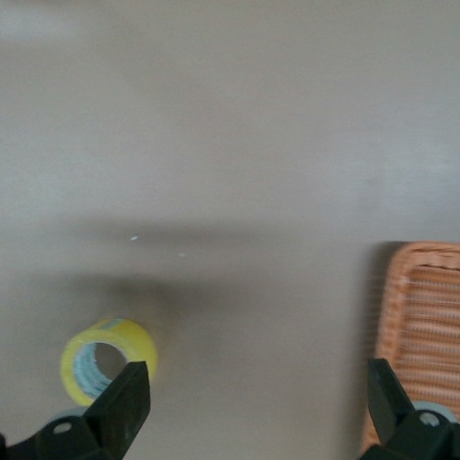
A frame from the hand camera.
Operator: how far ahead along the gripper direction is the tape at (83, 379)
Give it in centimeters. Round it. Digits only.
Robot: 30
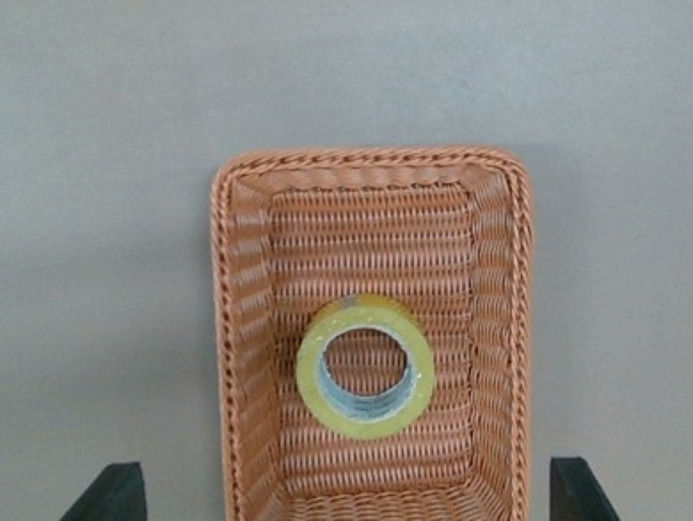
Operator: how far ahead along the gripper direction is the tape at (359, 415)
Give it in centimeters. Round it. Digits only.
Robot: 38
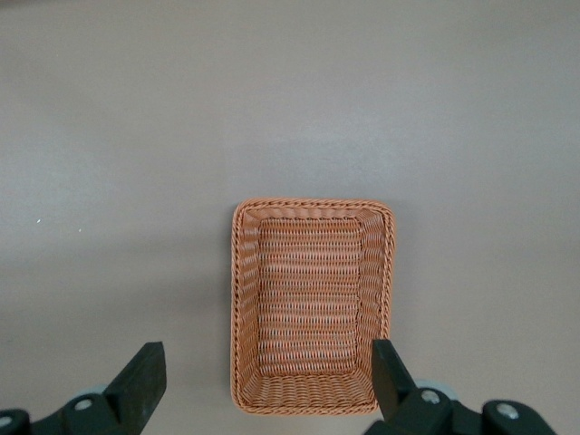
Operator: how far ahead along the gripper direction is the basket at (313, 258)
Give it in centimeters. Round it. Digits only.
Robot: 41
